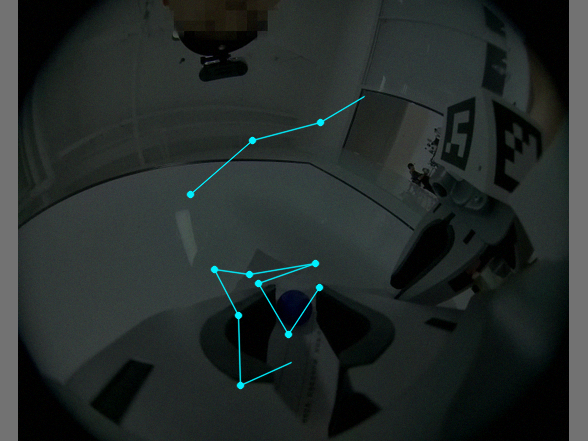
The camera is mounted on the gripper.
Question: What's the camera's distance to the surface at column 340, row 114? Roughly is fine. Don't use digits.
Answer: One hundred forty centimetres

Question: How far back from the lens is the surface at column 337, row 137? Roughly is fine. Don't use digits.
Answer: One hundred fifty-six centimetres

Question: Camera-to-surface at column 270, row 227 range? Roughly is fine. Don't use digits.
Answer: Seventeen centimetres

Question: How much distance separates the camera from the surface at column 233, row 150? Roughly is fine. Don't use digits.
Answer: One hundred forty-nine centimetres

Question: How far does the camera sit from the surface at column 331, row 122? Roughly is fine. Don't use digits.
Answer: One hundred fifty-three centimetres

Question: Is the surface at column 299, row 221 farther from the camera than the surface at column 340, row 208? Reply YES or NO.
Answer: NO

